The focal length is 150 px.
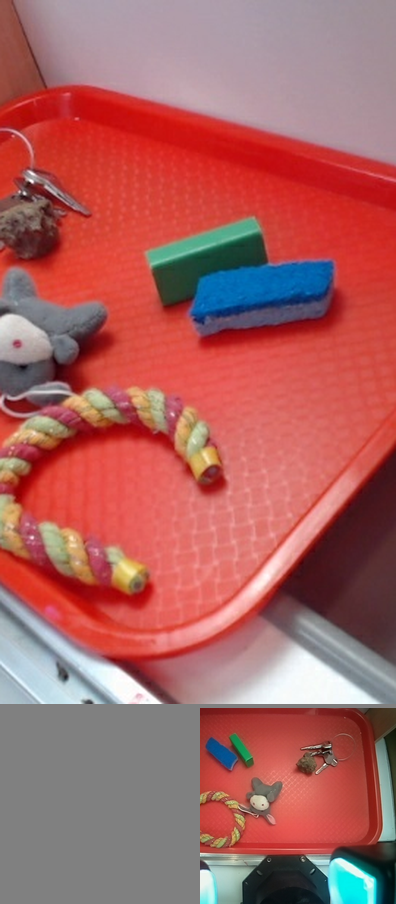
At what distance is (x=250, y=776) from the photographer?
0.951ft

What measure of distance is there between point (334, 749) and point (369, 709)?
12.4cm

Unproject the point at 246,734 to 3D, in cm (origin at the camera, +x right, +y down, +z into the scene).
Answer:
(-10.3, -14.6, 29.8)

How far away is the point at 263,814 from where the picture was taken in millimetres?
273

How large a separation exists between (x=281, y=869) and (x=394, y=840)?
0.246m

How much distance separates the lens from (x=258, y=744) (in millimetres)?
300

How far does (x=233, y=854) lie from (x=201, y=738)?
246 millimetres

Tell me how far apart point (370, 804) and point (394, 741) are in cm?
14.0

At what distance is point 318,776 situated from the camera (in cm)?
31.4

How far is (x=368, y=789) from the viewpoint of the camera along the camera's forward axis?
1.076 ft

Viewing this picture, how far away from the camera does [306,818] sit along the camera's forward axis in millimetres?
299

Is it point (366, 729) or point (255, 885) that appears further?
point (366, 729)

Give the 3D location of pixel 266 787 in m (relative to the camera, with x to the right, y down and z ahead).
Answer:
(-0.055, -0.032, 0.269)

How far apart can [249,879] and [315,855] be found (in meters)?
0.127

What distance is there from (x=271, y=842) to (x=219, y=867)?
0.356ft

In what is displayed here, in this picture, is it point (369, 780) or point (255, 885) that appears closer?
point (255, 885)

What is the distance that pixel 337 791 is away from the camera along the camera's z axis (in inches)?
12.49

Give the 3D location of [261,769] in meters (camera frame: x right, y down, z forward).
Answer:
(-0.070, -0.073, 0.295)

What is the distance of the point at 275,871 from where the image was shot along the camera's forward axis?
26.0cm

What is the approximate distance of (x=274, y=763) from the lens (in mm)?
301
